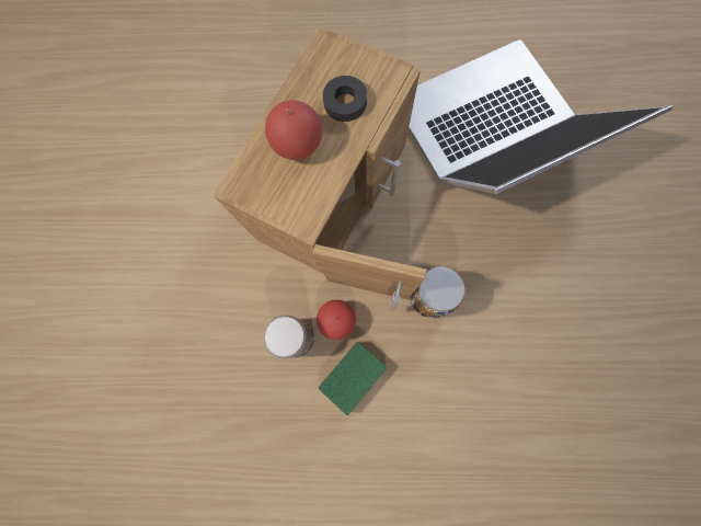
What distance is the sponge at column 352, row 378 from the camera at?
~682 millimetres.
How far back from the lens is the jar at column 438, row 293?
~641 millimetres.
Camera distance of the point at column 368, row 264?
~529 millimetres.
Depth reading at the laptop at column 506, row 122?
~816 millimetres.
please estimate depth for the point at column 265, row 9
~925 millimetres.
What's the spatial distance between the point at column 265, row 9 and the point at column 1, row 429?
~1084 millimetres.
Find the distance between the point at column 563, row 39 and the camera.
~873 millimetres.
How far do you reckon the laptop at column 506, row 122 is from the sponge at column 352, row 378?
~639 millimetres.
